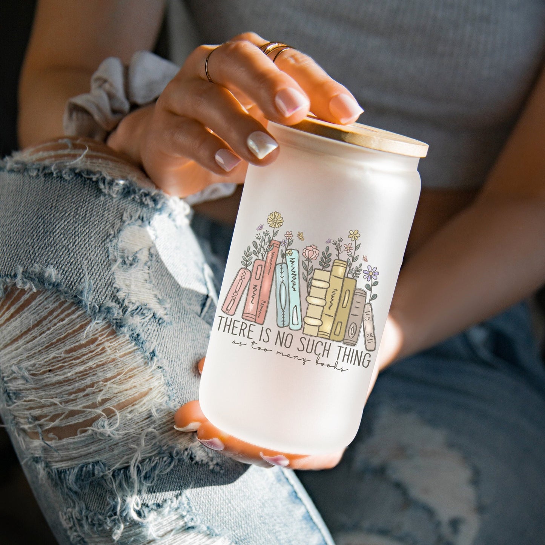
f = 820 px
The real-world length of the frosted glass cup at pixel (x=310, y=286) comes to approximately 14.1 centimeters.
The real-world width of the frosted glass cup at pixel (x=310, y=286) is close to 6.9 centimeters.
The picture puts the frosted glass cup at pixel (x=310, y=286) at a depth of 34.0 centimeters.
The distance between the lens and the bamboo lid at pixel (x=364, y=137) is 32.3 centimeters.
